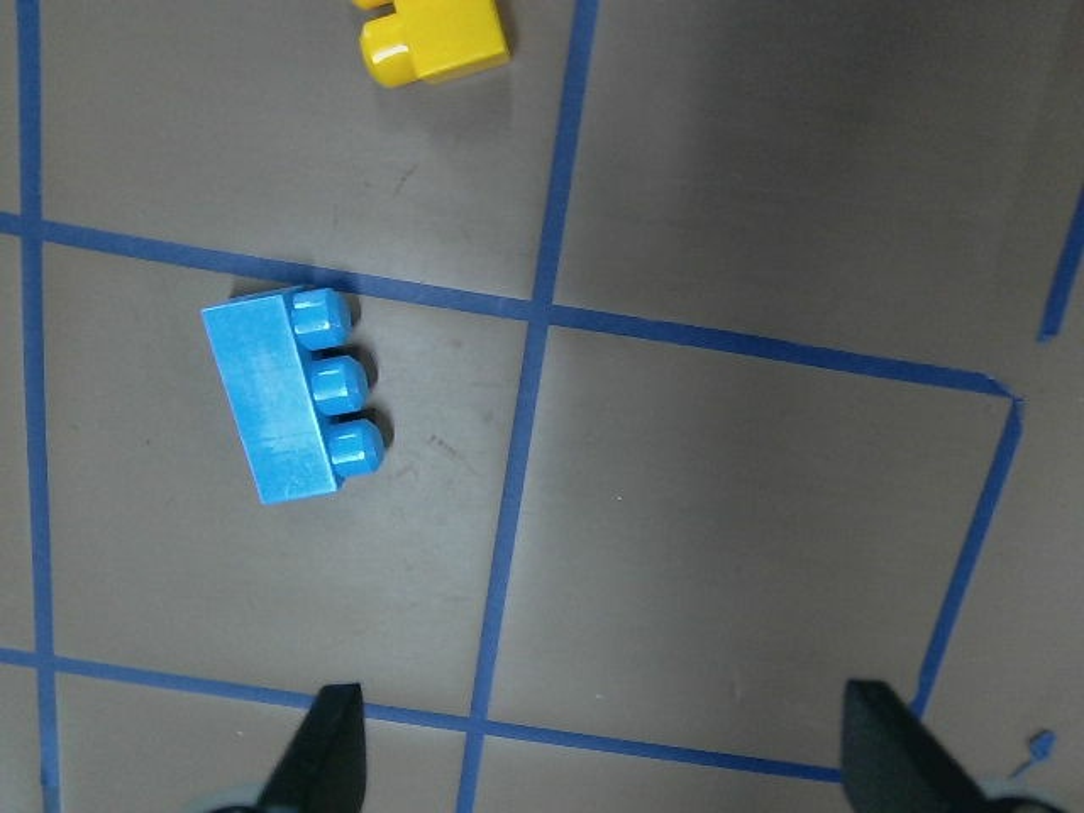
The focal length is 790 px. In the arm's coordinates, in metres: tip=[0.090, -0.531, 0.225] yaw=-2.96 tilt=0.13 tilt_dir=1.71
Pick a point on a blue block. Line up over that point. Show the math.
Blue block: at (297, 397)
Spot straight below the gripper: (576, 410)
Offset right in the picture ≈ -0.126 m
Offset up in the picture ≈ 0.018 m
Picture right, in the arm's axes = (cos(yaw), sin(yaw)) = (cos(-2.96), sin(-2.96)) = (-0.984, -0.181)
Picture up, in the arm's axes = (-sin(yaw), cos(yaw)) = (0.181, -0.984)
Move = offset right × picture right + offset up × picture up = -0.126 × (-0.984, -0.181) + 0.018 × (0.181, -0.984) = (0.127, 0.005) m
Goal = tip + move = (0.090, -0.531) + (0.127, 0.005) = (0.217, -0.526) m
Distance to move = √(0.127² + 0.005²) = 0.127 m
Lined up already (within 0.02 m)? 0.127 ≥ 0.02, so no
